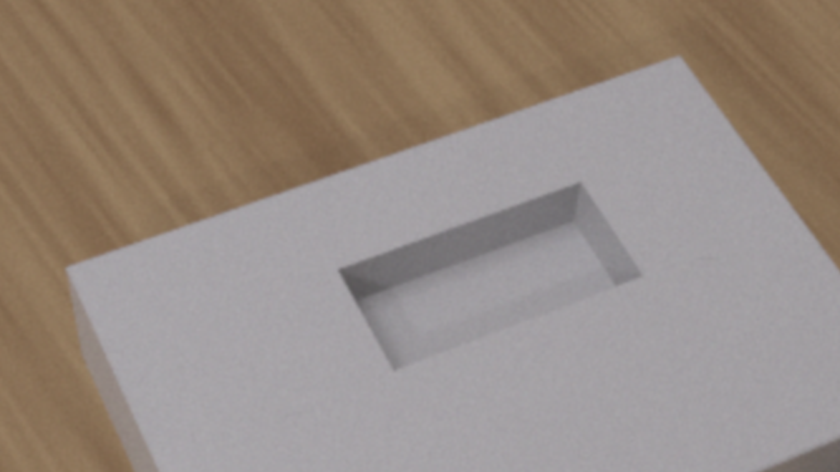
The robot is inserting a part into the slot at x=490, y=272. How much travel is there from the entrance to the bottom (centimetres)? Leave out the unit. 1.3
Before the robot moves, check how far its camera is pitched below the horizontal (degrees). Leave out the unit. 53
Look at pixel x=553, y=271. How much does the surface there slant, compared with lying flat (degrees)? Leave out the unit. 0
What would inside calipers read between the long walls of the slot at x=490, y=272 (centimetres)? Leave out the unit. 2.6
